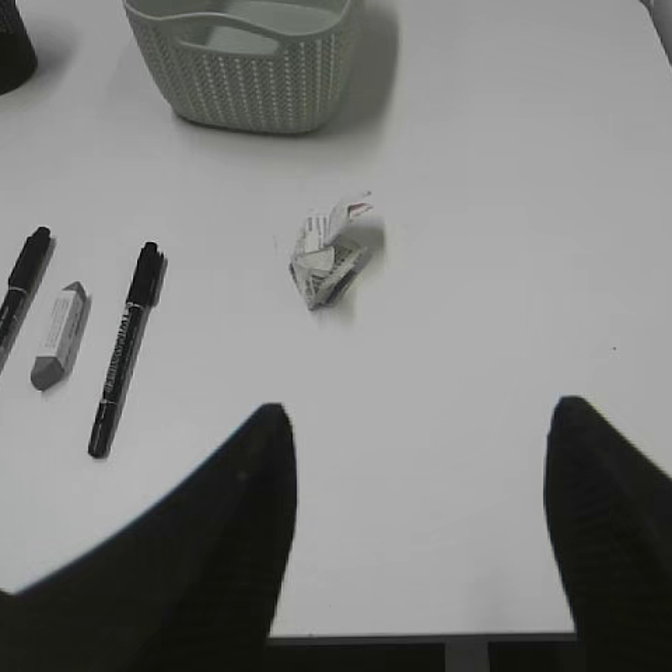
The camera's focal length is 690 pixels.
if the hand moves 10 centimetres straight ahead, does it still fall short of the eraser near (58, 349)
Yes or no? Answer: yes
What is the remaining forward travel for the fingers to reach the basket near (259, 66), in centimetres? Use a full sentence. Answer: For the fingertips to be even with the basket near (259, 66), the arm must advance 37.4 centimetres.
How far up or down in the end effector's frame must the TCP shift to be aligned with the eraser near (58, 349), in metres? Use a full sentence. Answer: For the arm to point straight at the eraser near (58, 349), its up/down shift in the tool frame is 0.097 metres down.
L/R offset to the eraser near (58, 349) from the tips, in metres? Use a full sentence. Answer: Centering the tool tip on the eraser near (58, 349) calls for a sideways translation of 0.190 metres left.
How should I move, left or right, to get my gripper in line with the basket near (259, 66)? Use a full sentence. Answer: For alignment with the basket near (259, 66), the direction of travel is left.
